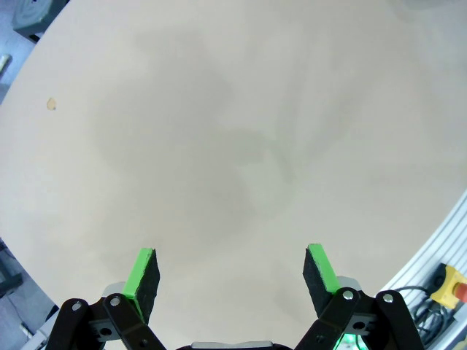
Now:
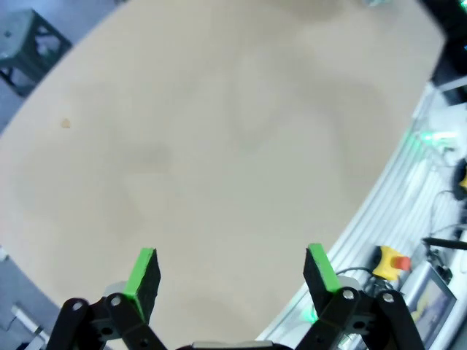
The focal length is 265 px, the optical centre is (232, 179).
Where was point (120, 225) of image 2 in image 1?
[115, 232]
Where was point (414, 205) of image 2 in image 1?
out of view
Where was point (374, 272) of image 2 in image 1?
[433, 295]
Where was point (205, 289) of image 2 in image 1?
[217, 316]
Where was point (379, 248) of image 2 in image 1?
[443, 266]
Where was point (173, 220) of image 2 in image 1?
[179, 233]
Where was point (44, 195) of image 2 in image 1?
[36, 188]
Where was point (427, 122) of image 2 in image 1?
out of view
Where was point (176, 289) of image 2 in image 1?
[182, 311]
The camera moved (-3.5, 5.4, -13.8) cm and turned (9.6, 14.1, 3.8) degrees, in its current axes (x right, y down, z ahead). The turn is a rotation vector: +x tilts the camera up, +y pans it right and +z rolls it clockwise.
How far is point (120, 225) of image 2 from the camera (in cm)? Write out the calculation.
Match in image 1: (115, 232)
Lens distortion: too large to triangulate
Depth by eye ≈ 38.4 cm
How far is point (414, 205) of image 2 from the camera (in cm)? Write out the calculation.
Match in image 1: out of view, so can't triangulate
Depth by eye ≈ 66.9 cm
